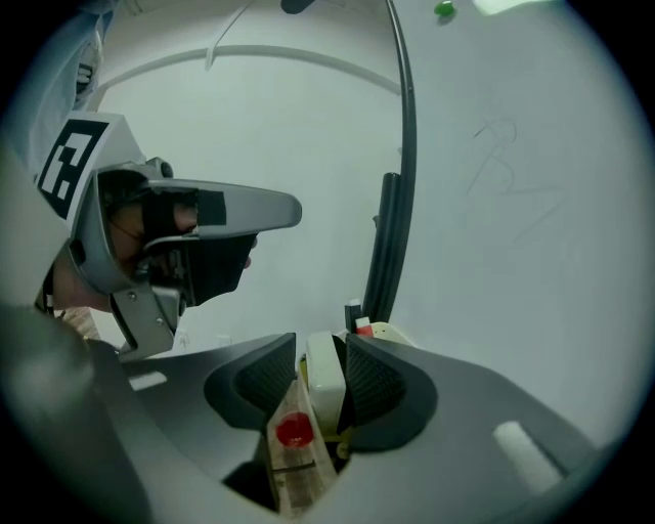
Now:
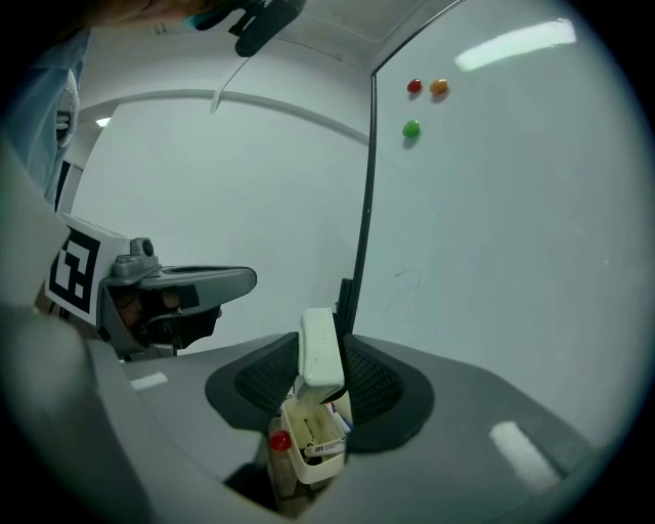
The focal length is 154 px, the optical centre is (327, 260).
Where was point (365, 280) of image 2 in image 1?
[423, 164]
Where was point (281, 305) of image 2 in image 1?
[297, 260]
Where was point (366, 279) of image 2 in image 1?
[424, 162]
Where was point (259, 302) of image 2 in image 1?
[273, 258]
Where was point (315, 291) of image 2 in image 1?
[334, 243]
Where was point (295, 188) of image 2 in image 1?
[305, 131]
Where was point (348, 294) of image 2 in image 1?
[395, 193]
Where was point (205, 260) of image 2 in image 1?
hidden
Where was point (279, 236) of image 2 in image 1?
[291, 183]
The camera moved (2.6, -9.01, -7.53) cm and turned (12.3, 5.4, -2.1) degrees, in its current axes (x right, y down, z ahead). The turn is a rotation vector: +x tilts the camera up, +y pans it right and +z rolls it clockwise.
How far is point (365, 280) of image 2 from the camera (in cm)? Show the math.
Same point in image 1: (423, 164)
Lens distortion: too large to triangulate
Estimated depth ≈ 21.9 cm
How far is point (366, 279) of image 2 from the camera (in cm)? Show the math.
Same point in image 1: (424, 162)
Lens distortion: too large to triangulate
Estimated depth ≈ 21.8 cm
